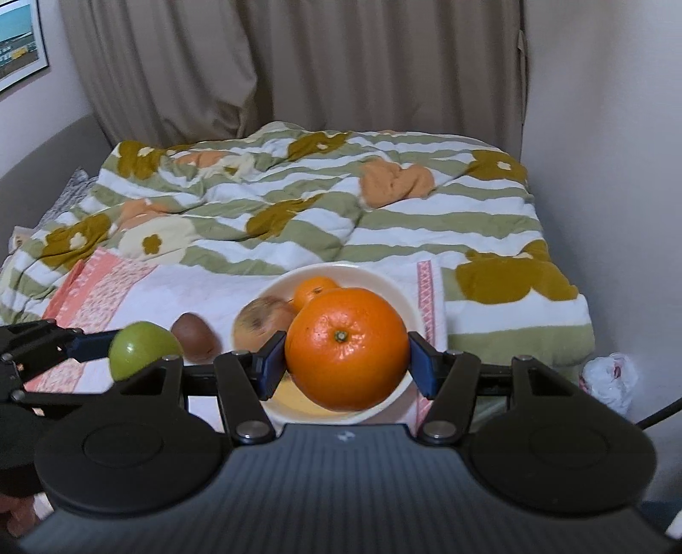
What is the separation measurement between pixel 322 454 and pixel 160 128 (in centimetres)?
176.5

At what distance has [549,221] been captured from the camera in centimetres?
93.3

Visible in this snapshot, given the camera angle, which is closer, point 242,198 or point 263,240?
point 263,240

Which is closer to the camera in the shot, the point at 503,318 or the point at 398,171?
the point at 503,318

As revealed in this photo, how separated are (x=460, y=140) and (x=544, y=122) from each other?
1.145 ft

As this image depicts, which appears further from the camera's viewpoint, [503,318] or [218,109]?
[218,109]

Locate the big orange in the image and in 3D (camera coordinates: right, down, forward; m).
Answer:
(348, 347), at (0.001, 0.031, 0.113)

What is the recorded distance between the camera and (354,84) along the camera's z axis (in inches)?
48.21

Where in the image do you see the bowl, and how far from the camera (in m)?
(383, 281), 0.361 m

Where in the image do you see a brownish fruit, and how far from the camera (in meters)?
(264, 320), 0.287 meters

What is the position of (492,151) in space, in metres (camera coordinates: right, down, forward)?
(0.535, -0.397, 1.009)

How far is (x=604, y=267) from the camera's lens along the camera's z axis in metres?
0.60

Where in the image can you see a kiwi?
(194,336)

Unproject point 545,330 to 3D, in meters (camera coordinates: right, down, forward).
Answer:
(0.315, 0.108, 0.418)

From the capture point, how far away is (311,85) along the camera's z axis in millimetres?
1258

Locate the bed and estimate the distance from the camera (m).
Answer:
(383, 230), 0.790 m

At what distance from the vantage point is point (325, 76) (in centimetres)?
122.3

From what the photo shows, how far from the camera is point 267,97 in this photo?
1271 millimetres

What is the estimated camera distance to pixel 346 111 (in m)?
1.33

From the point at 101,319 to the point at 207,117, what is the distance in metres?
1.20

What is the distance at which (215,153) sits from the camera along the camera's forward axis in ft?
3.69

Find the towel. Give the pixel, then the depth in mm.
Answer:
[141,293], 435 mm

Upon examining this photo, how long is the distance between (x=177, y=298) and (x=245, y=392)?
1.342 ft
